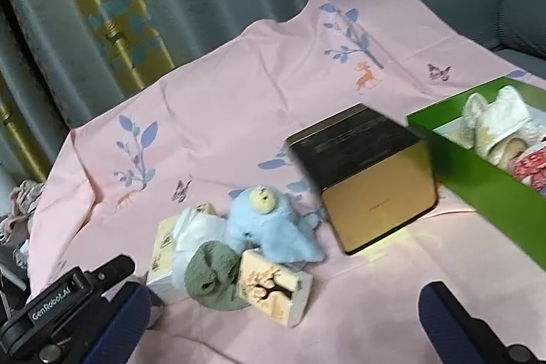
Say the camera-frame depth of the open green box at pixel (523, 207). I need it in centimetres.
22.1 centimetres
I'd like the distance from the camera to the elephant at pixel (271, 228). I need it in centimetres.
30.6 centimetres
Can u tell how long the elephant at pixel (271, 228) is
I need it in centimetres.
9.6 centimetres
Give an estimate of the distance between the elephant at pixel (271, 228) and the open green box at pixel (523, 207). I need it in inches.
9.2 inches
